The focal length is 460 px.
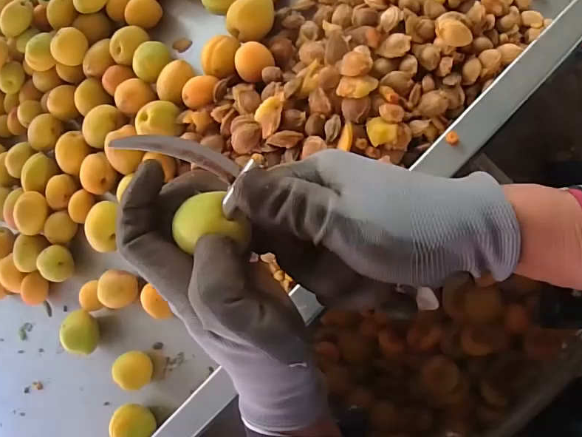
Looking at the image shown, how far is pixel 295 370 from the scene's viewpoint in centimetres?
23.2

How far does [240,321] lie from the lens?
0.206 metres

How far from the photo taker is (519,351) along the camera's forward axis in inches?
18.46

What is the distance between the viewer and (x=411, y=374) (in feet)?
1.684

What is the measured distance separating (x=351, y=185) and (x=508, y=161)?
2.003 feet

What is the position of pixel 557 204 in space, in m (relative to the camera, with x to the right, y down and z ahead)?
(0.131, -0.009, 0.198)

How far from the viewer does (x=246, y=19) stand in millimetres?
386

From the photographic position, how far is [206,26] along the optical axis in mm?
461

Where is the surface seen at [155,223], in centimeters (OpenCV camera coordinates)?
(-7.3, 0.2, 23.8)

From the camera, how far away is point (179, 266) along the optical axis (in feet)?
0.763

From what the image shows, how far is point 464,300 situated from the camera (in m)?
0.476

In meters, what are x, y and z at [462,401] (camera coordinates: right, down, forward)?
(0.199, 0.213, 0.475)

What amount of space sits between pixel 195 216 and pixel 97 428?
37.9 cm

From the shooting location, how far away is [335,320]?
1.922 feet
